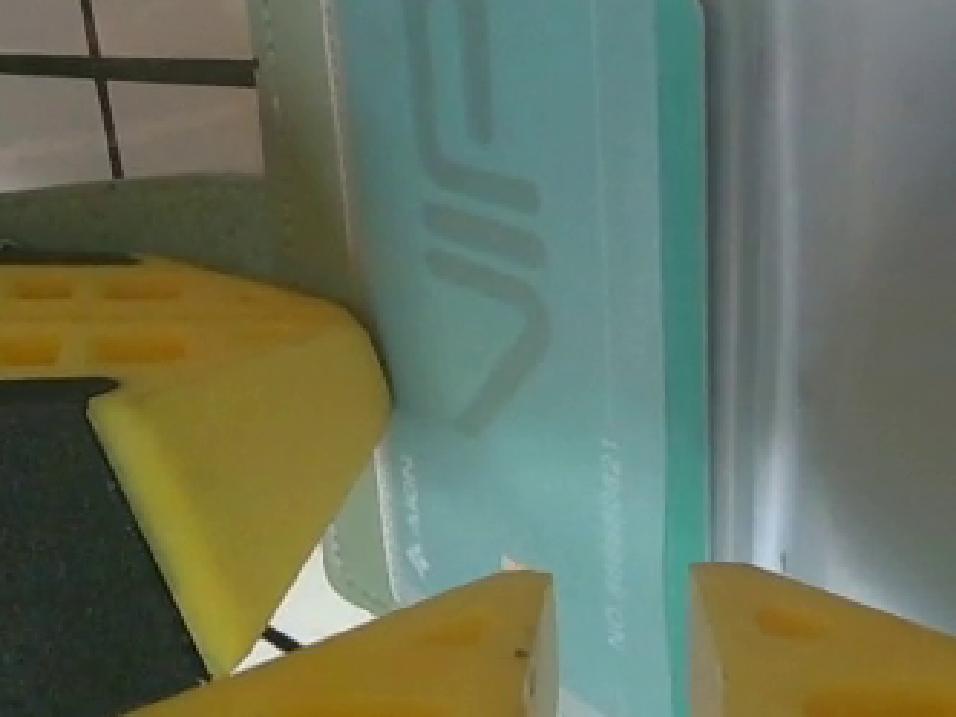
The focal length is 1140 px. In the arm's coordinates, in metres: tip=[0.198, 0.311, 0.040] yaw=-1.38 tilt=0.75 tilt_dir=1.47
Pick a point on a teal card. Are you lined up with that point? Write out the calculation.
Teal card: pixel (525, 107)
Going straight down, the gripper lands at: (771, 519)
Gap right in the picture: about -0.030 m
Gap up in the picture: about 0.036 m
Picture right, in the arm's axes = (cos(yaw), sin(yaw)) = (cos(-1.38), sin(-1.38)) = (0.190, -0.982)
Picture up, in the arm's axes = (-sin(yaw), cos(yaw)) = (0.982, 0.190)
Move = gap right * picture right + gap up * picture up = -0.030 * (0.190, -0.982) + 0.036 * (0.982, 0.190) = (0.030, 0.036) m
Goal = tip + move = (0.198, 0.311) + (0.030, 0.036) = (0.228, 0.347) m
Distance to move = sqrt(0.030^2 + 0.036^2) = 0.047 m
Lined up (within 0.02 m)? 0.047 >= 0.02, so no
